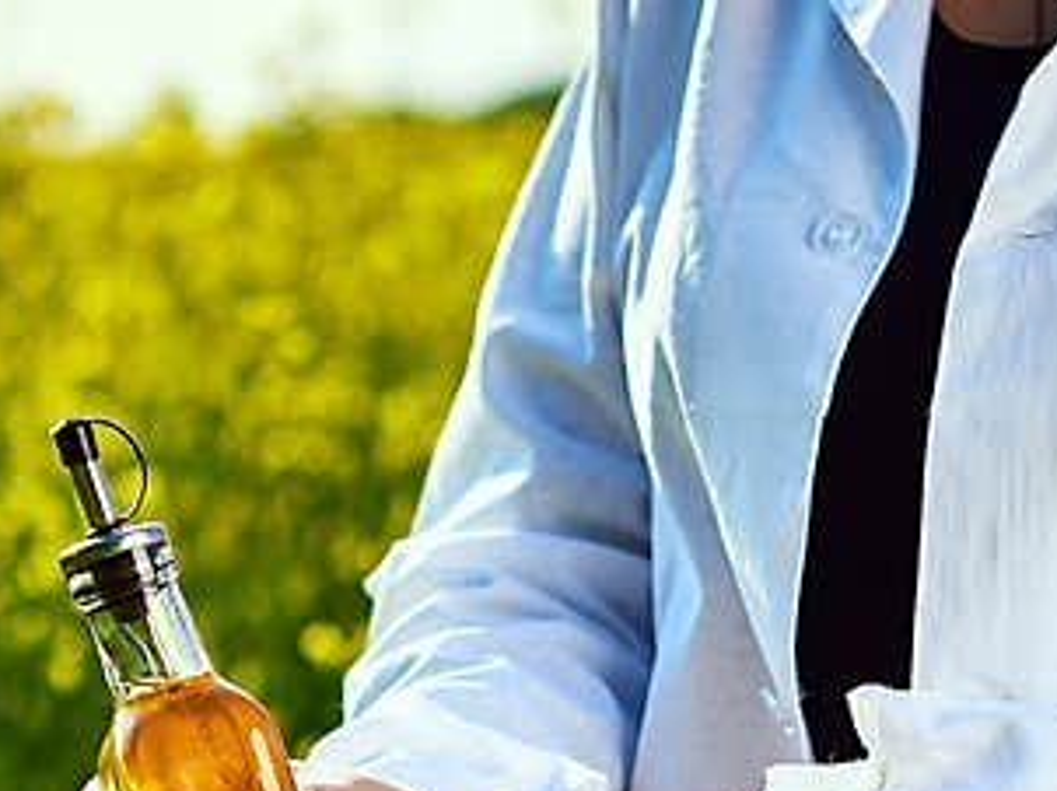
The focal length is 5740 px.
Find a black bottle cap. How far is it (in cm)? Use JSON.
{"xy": [110, 526], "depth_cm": 191.3}
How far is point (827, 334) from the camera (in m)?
2.418
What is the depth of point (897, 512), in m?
2.456
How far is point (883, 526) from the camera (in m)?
2.459
